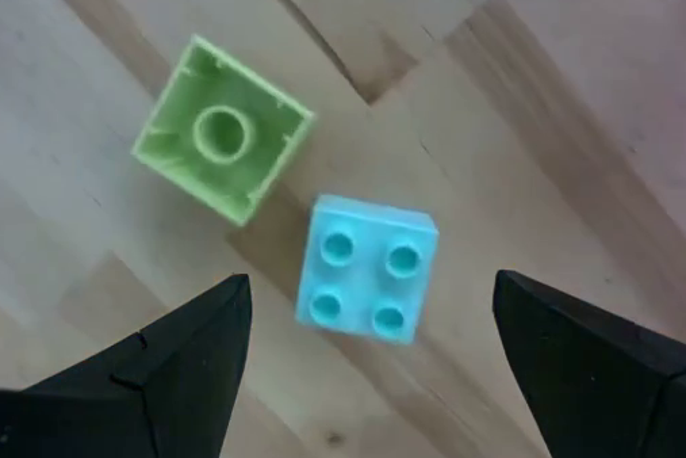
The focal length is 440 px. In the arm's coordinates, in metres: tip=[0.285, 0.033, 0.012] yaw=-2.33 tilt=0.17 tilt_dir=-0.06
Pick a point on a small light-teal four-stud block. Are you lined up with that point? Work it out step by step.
Small light-teal four-stud block: pixel (374, 240)
Where the gripper would land: (382, 292)
Error right in the image ≈ -0.003 m
Error up in the image ≈ 0.014 m
Image right, in the arm's axes = (cos(yaw), sin(yaw)) = (cos(-2.33), sin(-2.33)) = (-0.688, -0.725)
Image up, in the arm's axes = (-sin(yaw), cos(yaw)) = (0.725, -0.688)
Move = error right · image right + error up · image up = -0.003 · (-0.688, -0.725) + 0.014 · (0.725, -0.688) = (0.012, -0.007) m
Goal = tip + move = (0.285, 0.033) + (0.012, -0.007) = (0.297, 0.026) m
Distance to move = √(0.012² + (-0.007)²) = 0.014 m
Lined up (within 0.02 m)? 0.014 < 0.02, so yes
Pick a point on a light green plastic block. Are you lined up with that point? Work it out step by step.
Light green plastic block: pixel (223, 134)
Where the gripper would land: (382, 292)
Error right in the image ≈ -0.040 m
Error up in the image ≈ 0.039 m
Image right, in the arm's axes = (cos(yaw), sin(yaw)) = (cos(-2.33), sin(-2.33)) = (-0.688, -0.725)
Image up, in the arm's axes = (-sin(yaw), cos(yaw)) = (0.725, -0.688)
Move = error right · image right + error up · image up = -0.040 · (-0.688, -0.725) + 0.039 · (0.725, -0.688) = (0.056, 0.002) m
Goal = tip + move = (0.285, 0.033) + (0.056, 0.002) = (0.341, 0.035) m
Distance to move = √(0.056² + 0.002²) = 0.056 m
Lined up (within 0.02 m)? 0.056 ≥ 0.02, so no
